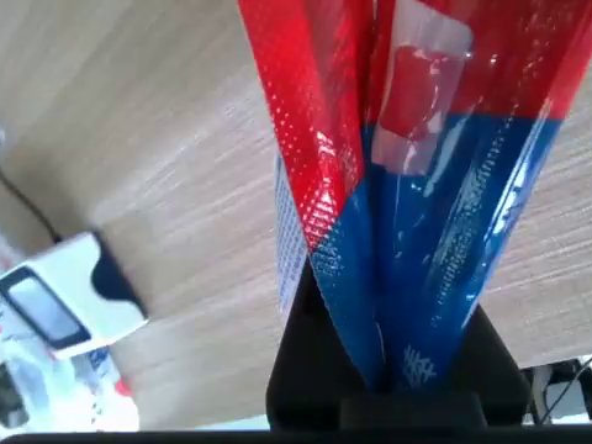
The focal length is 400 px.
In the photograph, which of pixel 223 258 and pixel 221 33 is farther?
pixel 223 258

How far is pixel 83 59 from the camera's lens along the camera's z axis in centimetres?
34.3

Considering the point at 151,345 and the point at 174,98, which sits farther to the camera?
the point at 151,345

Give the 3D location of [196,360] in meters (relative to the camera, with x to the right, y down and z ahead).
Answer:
(-0.097, 0.138, 0.410)

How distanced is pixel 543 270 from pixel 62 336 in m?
0.413

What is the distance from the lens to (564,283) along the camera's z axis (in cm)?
22.4

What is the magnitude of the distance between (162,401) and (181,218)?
0.784 feet

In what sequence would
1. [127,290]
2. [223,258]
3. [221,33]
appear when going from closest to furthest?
[221,33] < [223,258] < [127,290]

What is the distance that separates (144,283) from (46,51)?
0.724ft

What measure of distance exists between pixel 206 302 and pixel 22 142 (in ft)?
0.809

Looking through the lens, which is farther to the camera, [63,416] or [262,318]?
[63,416]

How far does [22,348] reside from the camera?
1.358 ft

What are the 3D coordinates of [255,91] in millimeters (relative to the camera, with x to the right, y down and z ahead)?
(-27, -89, 278)

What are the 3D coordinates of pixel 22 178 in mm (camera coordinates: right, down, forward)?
(-282, -46, 441)

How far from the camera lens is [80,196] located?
406mm

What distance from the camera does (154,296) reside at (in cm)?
40.6

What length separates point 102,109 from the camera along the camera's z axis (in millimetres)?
352

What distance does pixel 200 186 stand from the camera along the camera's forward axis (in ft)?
1.082

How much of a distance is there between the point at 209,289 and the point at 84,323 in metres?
0.116

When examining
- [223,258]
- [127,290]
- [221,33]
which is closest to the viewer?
[221,33]

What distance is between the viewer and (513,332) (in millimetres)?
248

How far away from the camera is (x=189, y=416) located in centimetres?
45.0

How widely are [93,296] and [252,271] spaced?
163mm
